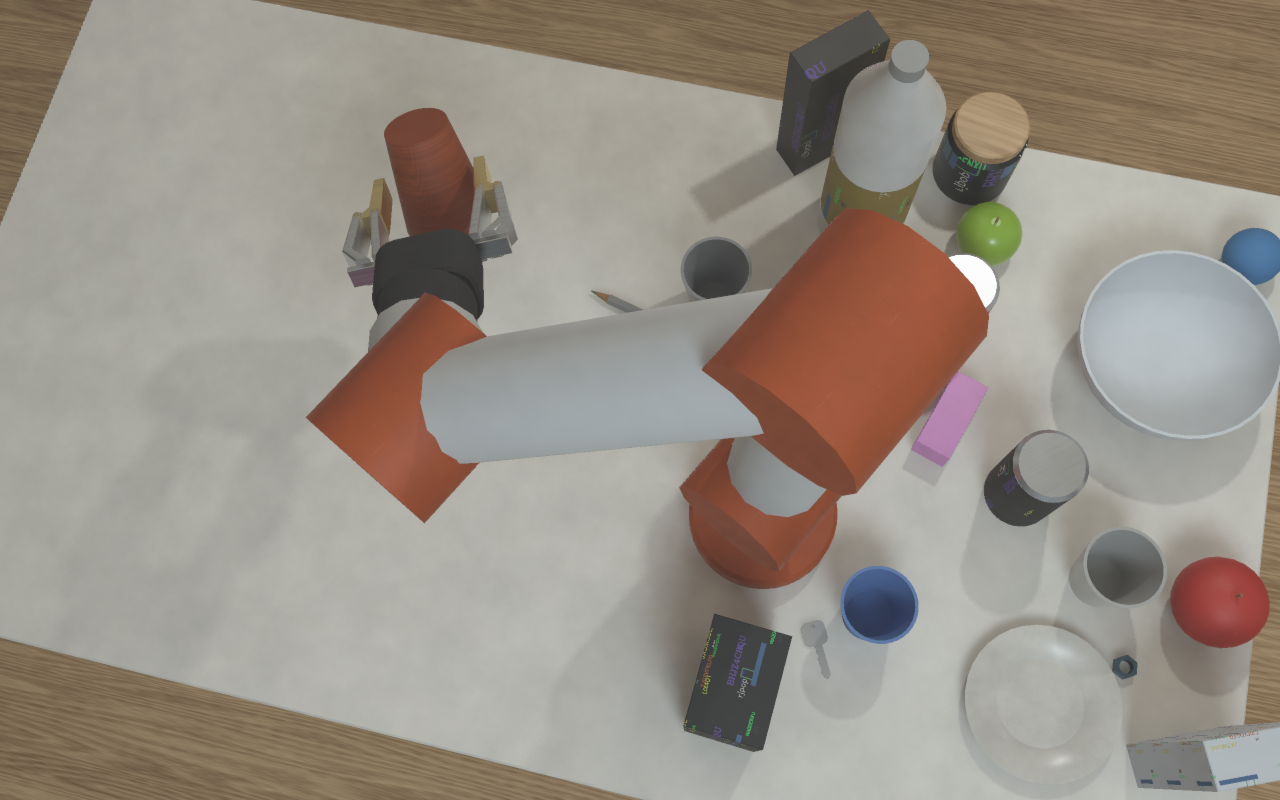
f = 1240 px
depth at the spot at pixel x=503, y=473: 48 inches
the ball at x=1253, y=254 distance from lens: 48 inches
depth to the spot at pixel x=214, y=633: 47 inches
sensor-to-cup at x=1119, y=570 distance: 46 inches
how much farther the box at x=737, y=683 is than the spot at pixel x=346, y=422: 8 inches
